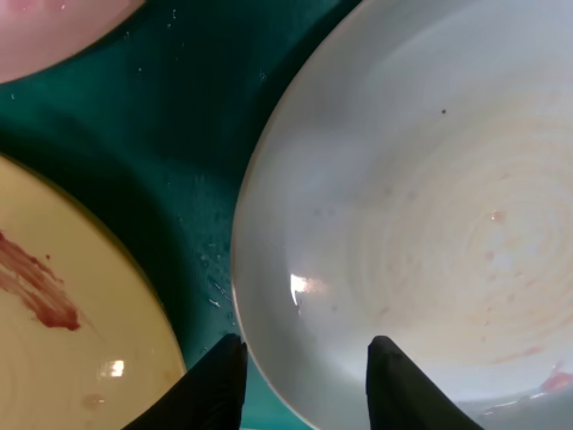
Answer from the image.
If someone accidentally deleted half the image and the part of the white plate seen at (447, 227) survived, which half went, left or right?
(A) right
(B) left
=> B
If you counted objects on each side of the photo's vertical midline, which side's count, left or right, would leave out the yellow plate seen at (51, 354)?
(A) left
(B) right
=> B
